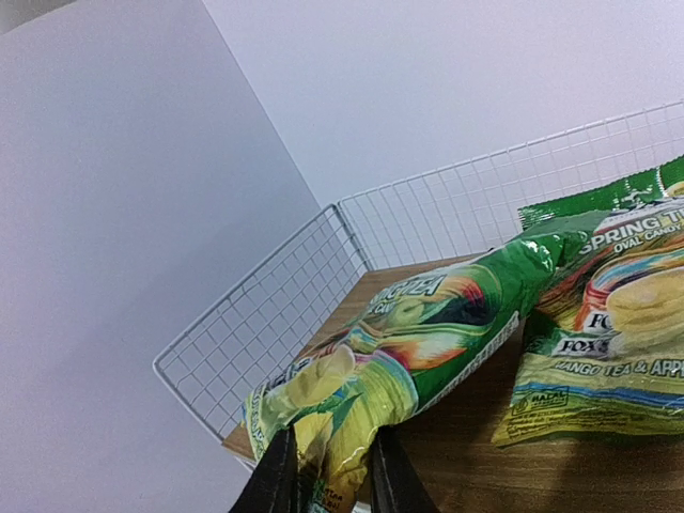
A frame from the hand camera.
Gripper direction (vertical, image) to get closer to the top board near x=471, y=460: down.
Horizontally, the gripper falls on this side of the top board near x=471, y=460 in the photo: left
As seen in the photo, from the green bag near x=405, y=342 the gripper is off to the left.
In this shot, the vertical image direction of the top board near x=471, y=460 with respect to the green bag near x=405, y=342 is down.
